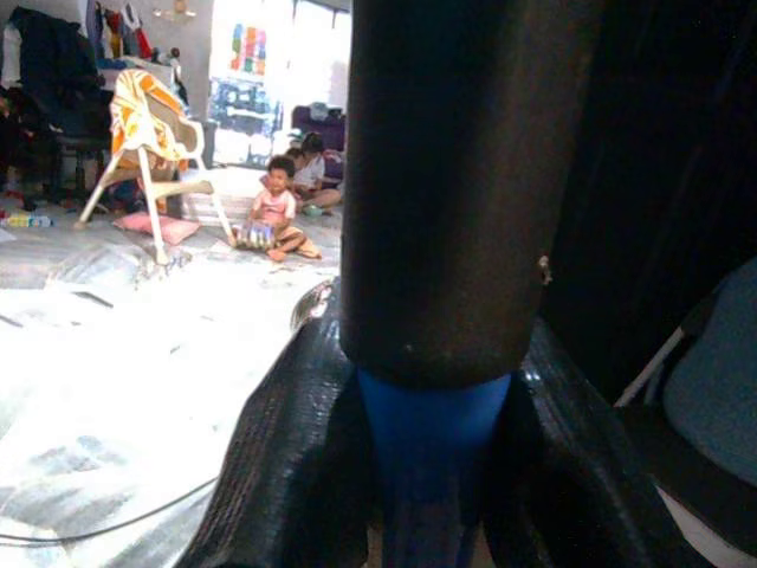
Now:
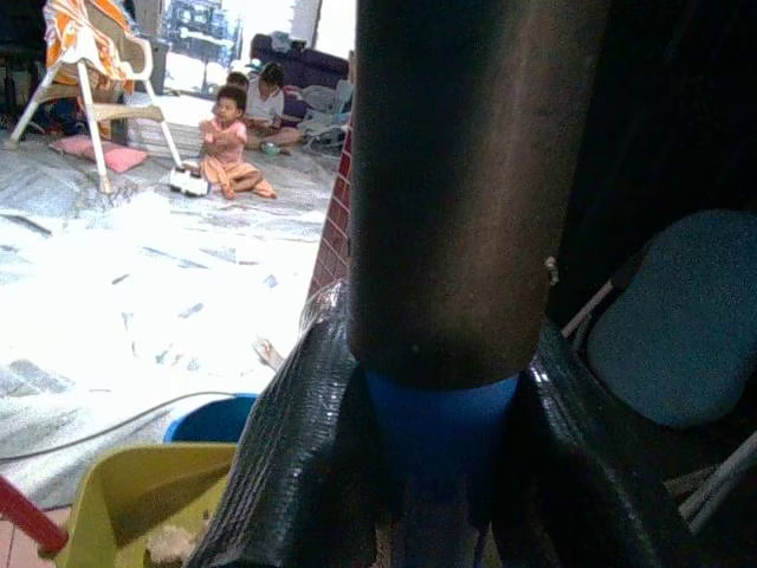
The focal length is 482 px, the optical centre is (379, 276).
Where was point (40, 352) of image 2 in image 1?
[103, 425]
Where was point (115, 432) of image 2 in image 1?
[174, 507]
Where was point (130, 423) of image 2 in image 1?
[189, 496]
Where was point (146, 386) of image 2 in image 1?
[203, 456]
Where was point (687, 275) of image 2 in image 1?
out of view
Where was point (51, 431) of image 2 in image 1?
[114, 507]
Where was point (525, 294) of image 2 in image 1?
on the gripper
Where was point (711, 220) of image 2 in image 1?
out of view
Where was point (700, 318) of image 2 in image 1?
out of view
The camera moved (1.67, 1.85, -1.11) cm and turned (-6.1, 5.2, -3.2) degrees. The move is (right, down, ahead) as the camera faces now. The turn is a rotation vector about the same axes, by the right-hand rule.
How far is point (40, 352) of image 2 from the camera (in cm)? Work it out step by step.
Same point in image 1: (103, 425)
Lens distortion: small
Without the rotation = (103, 425) rotated by (6.1, -5.2, 3.2) degrees = (43, 360)
Shift in y = 360 - 352 = 8 px, too small to triangulate
Depth by eye ≈ 121.0 cm
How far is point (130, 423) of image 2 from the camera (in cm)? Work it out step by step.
Same point in image 1: (189, 496)
Lens distortion: small
Without the rotation = (189, 496) rotated by (6.1, -5.2, 3.2) degrees = (135, 432)
Shift in y = 432 - 423 = 9 px, too small to triangulate
Depth by eye ≈ 109.1 cm
